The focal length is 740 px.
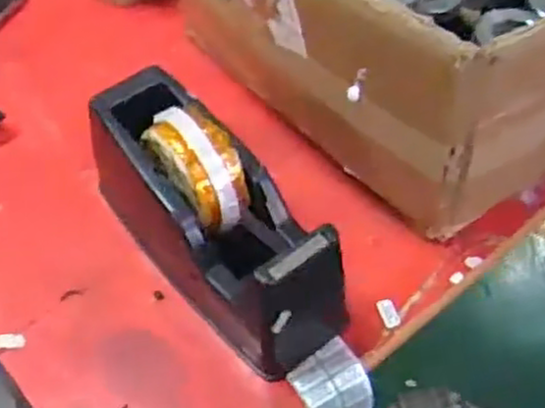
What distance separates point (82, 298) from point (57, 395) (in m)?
0.069

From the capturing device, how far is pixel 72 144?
603 millimetres

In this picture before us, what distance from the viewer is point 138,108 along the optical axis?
47.8 cm

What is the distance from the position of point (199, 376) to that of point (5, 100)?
307 millimetres

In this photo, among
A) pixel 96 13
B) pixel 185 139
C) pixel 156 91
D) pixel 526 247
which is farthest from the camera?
pixel 526 247

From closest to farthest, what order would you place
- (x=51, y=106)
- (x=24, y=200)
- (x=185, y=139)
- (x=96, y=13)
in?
(x=185, y=139) < (x=24, y=200) < (x=51, y=106) < (x=96, y=13)

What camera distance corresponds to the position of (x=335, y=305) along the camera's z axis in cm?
45.2

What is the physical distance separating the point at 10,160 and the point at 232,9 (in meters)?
0.216

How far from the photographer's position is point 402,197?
0.513 m

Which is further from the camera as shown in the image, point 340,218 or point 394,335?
point 340,218

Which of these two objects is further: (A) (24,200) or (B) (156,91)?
(A) (24,200)

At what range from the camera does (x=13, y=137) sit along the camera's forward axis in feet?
1.988

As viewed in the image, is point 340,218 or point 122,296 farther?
point 340,218

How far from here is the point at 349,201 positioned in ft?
1.853

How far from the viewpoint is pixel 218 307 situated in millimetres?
462

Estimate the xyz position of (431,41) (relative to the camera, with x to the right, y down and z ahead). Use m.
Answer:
(0.083, -0.085, 0.392)

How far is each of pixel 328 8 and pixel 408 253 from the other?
0.191 metres

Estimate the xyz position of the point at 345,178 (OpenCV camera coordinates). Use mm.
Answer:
(54, -19, 558)

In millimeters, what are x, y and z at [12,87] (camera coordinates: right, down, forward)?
(-222, -99, 634)

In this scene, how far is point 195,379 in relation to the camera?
1.548ft

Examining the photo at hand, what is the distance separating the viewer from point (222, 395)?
463mm

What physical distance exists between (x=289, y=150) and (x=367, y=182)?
81mm

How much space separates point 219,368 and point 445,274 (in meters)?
0.163
